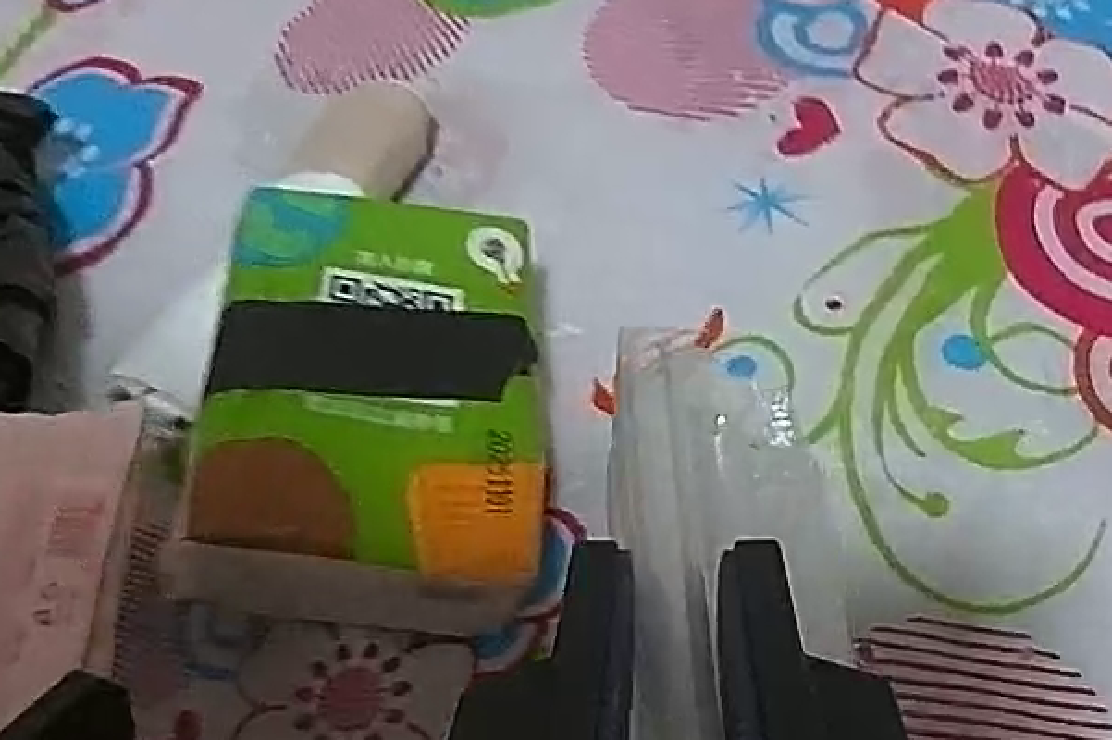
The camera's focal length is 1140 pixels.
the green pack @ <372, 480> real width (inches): 2.1
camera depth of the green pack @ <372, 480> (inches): 6.4
